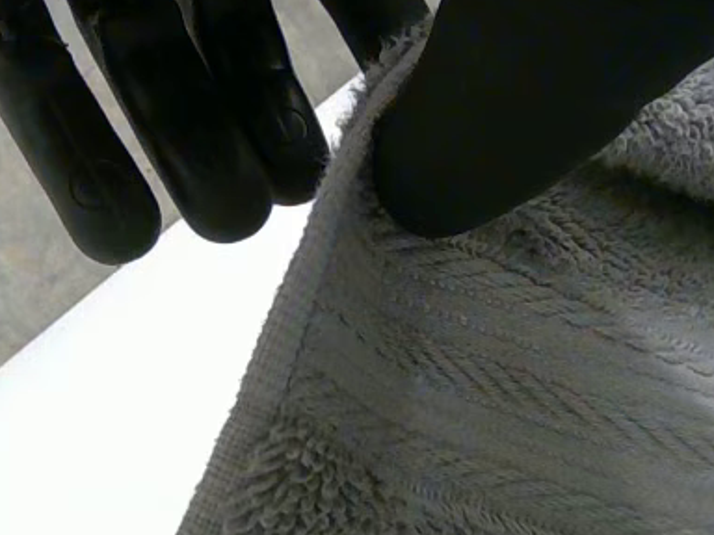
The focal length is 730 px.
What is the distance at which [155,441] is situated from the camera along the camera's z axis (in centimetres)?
36.1

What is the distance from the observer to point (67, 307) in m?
0.602

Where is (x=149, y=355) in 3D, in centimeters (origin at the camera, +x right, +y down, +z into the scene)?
(-12.4, 5.3, 43.0)

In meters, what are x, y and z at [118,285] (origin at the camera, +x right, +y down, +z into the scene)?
(-0.193, 0.014, 0.578)

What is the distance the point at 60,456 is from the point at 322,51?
0.430 m

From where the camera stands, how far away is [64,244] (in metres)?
0.593

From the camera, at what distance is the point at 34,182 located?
0.573 metres

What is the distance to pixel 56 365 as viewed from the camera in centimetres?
51.4

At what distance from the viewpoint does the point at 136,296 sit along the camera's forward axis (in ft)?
1.730

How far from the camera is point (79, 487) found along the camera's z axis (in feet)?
1.190

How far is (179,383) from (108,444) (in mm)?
49

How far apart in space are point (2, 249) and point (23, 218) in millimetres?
30

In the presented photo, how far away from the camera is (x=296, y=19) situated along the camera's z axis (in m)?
0.651

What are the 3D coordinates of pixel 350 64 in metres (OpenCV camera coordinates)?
(-0.007, -0.192, 0.684)

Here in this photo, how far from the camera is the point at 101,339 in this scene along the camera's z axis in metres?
0.501
